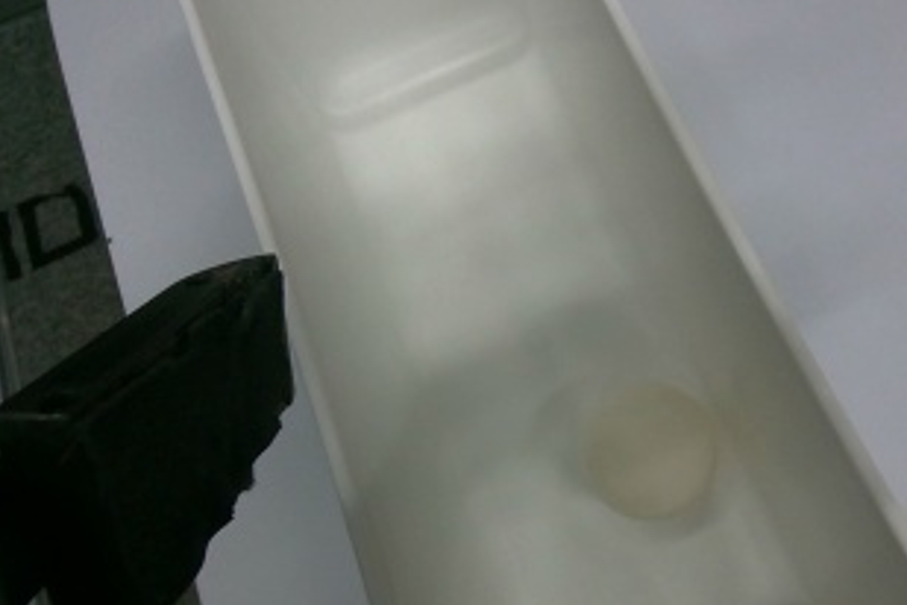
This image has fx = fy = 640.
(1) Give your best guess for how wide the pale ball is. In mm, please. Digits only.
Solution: 45
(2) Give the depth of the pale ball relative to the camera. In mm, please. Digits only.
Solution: 210
